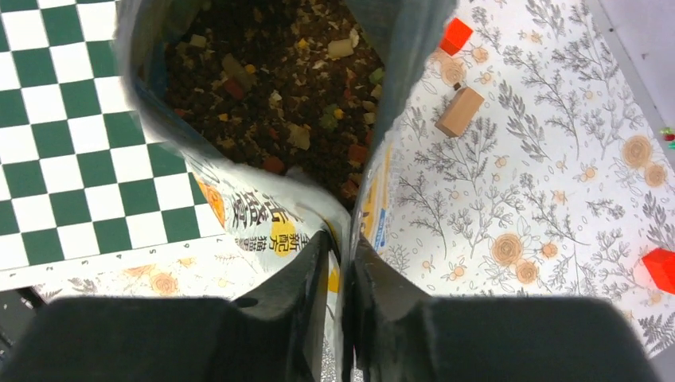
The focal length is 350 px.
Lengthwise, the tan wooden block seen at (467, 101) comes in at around 5.5cm.
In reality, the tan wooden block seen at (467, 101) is 2.9cm wide.
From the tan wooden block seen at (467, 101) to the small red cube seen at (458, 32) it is 7.3cm.
